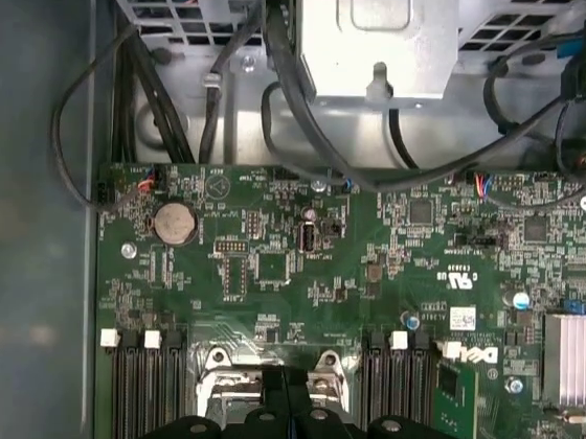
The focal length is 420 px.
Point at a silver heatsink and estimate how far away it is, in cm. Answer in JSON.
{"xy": [571, 334], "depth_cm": 19.6}
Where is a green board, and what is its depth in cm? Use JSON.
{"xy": [286, 270], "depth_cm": 20.8}
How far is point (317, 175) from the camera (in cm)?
20.2
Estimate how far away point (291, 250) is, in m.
0.208
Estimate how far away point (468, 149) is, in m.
0.221
